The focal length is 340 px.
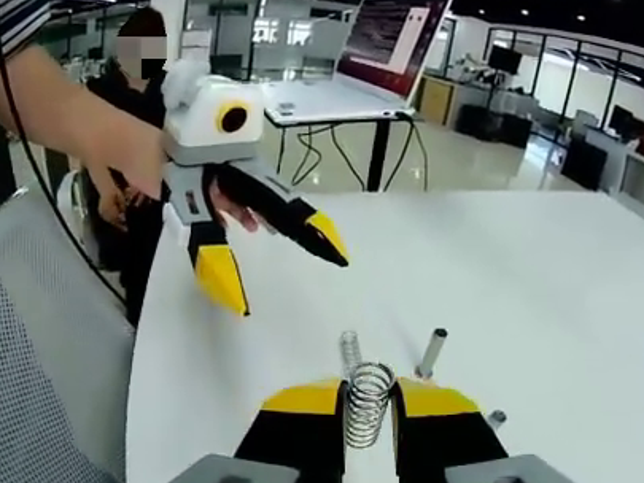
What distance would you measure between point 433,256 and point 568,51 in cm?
599.6

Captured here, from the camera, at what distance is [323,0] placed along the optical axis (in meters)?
4.526

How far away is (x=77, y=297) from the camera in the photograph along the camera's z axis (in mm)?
243

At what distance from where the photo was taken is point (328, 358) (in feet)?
1.010

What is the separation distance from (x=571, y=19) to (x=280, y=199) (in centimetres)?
634.8

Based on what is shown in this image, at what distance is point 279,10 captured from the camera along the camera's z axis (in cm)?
453.9

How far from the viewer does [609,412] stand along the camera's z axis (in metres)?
0.227

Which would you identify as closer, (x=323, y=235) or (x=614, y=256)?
(x=323, y=235)

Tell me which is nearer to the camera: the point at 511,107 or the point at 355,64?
the point at 355,64

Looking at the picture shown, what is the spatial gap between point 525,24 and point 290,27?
161.04 inches

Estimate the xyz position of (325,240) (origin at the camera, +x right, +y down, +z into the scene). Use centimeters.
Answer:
(0.3, -0.1, 27.1)

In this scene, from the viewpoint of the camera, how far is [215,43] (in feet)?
15.208

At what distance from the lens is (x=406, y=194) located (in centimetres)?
67.5

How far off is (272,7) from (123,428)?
587.8cm

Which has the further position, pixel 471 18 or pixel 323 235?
pixel 471 18

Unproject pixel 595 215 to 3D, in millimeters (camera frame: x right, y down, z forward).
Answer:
(773, -80, 728)

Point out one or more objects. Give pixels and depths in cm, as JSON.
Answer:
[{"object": "spring", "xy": [366, 405], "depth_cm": 11.5}]

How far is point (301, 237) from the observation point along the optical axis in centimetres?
27.6
